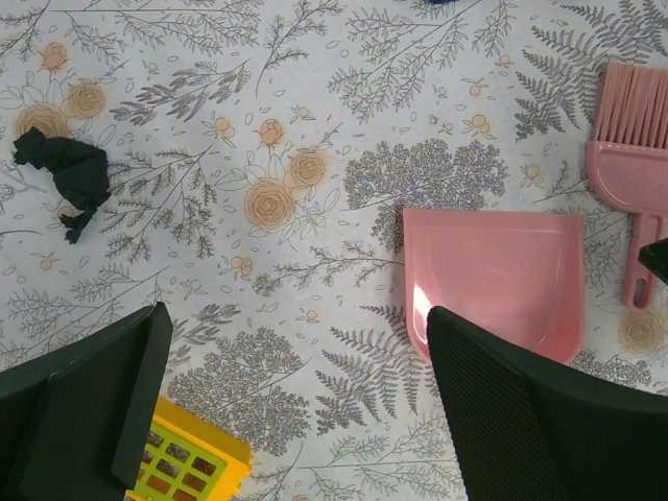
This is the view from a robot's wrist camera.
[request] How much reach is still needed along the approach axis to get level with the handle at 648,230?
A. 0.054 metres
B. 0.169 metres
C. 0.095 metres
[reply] B
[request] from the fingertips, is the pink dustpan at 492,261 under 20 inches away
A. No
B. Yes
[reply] B
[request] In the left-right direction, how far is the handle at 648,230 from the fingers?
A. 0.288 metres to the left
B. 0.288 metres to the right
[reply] B
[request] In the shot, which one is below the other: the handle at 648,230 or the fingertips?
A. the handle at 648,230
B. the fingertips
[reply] B
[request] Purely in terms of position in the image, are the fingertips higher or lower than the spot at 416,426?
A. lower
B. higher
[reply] B
